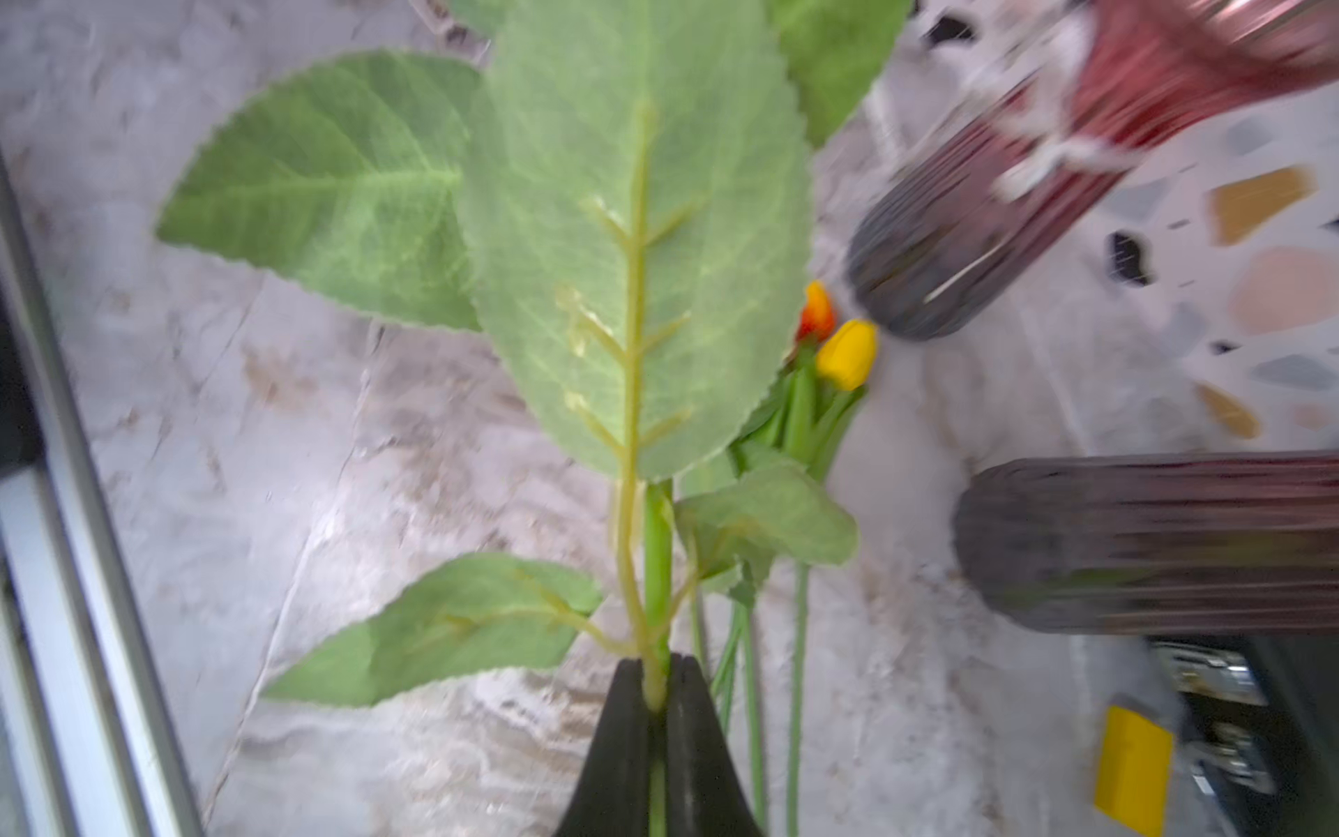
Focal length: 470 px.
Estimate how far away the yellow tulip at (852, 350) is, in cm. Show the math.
Real size: about 4.5 cm
Edges: (831, 380), (872, 323)
Size in pixels = sqrt((872 - 831)^2 + (380 - 323)^2) = 70 px
Distance = focal length * real size / size in pixels = 470 * 4.5 / 70 = 30.2 cm
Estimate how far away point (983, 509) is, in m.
0.303
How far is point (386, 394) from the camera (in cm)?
31.2
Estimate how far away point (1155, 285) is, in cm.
39.8
